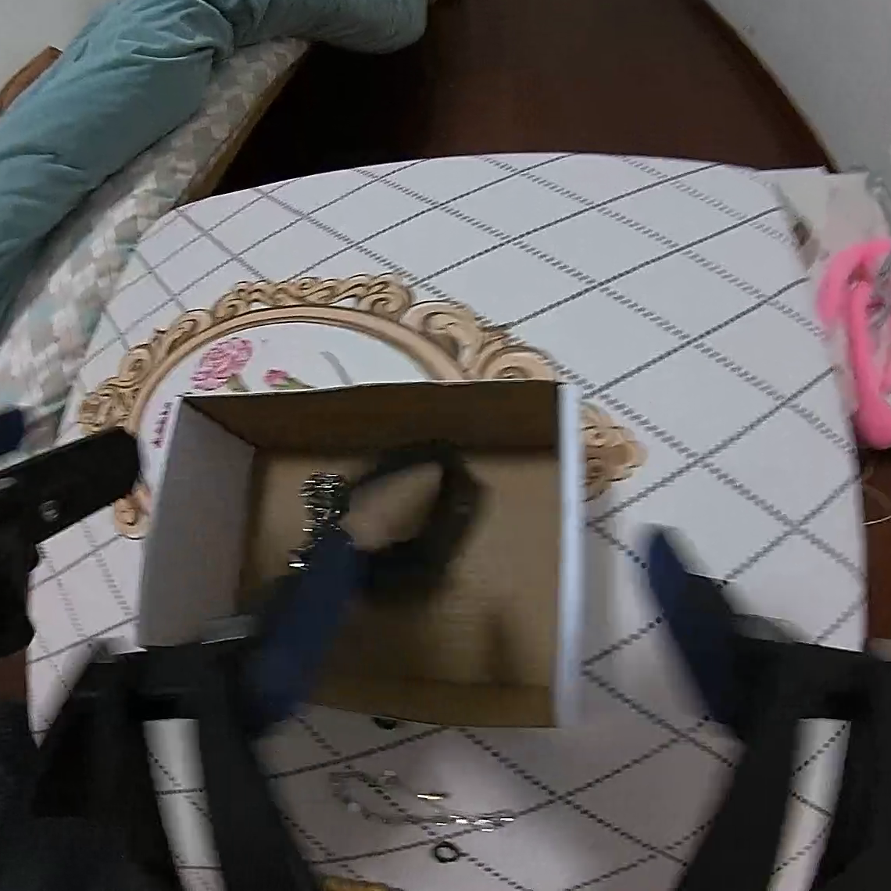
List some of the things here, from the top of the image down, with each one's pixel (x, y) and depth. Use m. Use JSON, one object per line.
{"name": "silver metal chain", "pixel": [323, 494], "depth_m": 0.237}
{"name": "black round band", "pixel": [415, 564], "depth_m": 0.220}
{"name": "open cardboard box", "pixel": [496, 643], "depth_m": 0.201}

